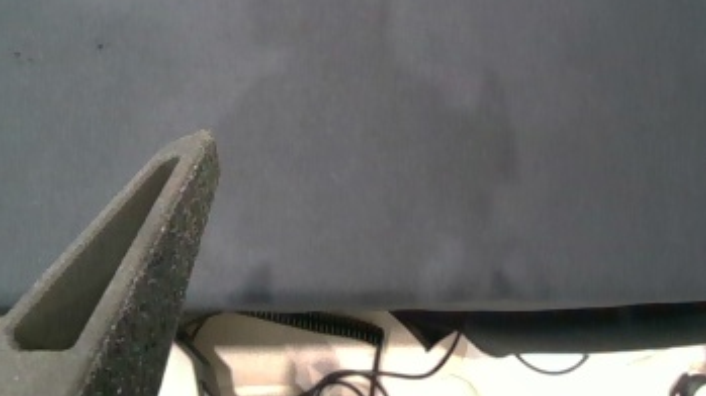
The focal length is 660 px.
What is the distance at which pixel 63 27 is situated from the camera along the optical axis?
0.285 meters

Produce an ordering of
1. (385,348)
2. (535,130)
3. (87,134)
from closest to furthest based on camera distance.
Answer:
(87,134), (535,130), (385,348)

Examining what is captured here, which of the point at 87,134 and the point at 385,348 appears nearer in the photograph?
the point at 87,134

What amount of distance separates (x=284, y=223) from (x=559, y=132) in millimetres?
134

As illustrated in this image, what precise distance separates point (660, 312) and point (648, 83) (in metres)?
0.120

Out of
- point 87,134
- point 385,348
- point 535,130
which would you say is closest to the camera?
point 87,134

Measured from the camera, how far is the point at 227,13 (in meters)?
0.293

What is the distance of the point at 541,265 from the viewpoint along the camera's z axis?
11.48 inches

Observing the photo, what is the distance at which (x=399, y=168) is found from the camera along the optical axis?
0.957ft

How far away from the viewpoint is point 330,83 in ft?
0.964

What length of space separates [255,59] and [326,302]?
11.0cm

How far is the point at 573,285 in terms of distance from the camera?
29.2 centimetres

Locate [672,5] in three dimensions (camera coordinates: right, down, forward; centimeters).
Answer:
(16.2, -9.8, 31.6)

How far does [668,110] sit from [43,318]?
0.300 m

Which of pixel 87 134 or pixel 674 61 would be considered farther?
pixel 674 61

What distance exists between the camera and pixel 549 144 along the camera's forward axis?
30.0cm

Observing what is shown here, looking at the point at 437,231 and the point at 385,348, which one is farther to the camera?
the point at 385,348

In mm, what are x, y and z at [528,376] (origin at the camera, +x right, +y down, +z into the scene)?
(294, 297, 1077)

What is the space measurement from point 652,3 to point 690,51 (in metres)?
0.031

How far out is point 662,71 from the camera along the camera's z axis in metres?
0.311

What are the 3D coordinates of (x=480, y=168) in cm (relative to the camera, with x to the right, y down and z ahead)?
(5.8, -1.3, 29.5)

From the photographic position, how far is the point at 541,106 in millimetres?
302

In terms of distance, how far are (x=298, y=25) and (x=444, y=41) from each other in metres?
0.067
